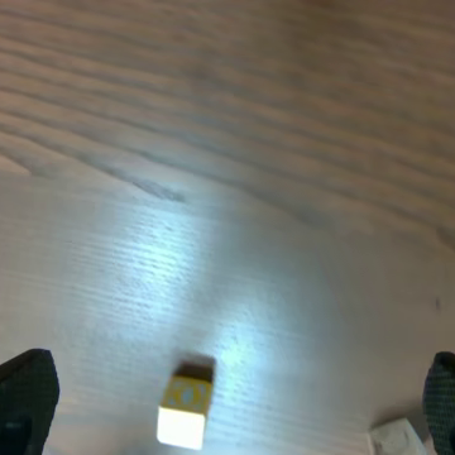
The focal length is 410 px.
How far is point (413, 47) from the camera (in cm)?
20.0
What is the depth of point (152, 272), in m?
0.26
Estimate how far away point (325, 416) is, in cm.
28.9
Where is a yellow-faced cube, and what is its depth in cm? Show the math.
Location: (187, 396)
Edge pixels: (159, 407), (206, 416)
Size in pixels = sqrt((206 - 159)^2 + (416 - 407)^2) = 48 px
Physical size ≈ 3.1 cm
Depth = focal length * physical size / size in pixels = 410 * 3.1 / 48 = 26.5 cm
